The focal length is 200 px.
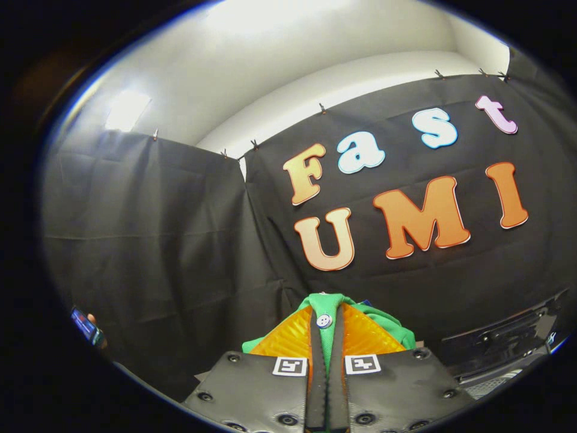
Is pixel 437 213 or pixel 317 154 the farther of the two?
pixel 317 154

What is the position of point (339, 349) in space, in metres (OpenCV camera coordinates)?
(0.021, 0.075, 0.073)

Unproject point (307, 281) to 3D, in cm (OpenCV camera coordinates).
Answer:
(10.0, 43.4, 109.5)

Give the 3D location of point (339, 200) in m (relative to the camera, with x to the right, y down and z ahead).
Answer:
(0.252, -0.092, 0.950)

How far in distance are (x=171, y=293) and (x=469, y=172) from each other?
1437 millimetres

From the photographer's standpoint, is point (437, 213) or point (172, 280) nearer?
point (437, 213)

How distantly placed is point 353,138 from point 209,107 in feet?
7.29

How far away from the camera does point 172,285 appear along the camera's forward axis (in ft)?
2.43

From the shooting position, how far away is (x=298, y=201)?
112.5cm

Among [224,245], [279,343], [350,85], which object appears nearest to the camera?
[279,343]

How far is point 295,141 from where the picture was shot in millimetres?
1226

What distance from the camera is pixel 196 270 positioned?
0.87 meters

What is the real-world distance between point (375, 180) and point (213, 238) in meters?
0.89

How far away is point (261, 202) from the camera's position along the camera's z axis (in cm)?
131.4

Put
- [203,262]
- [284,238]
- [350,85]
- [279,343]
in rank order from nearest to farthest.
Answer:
[279,343] < [203,262] < [284,238] < [350,85]

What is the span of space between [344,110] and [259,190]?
0.82 meters

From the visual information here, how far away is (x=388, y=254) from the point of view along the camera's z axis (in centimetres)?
76.3

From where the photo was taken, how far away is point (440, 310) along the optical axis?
568 mm

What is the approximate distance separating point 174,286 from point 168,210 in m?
0.42

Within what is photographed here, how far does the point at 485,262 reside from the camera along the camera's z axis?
0.46m

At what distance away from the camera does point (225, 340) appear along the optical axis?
77.4 centimetres

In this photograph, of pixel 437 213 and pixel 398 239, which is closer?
pixel 437 213

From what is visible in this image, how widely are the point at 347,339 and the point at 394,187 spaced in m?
0.84
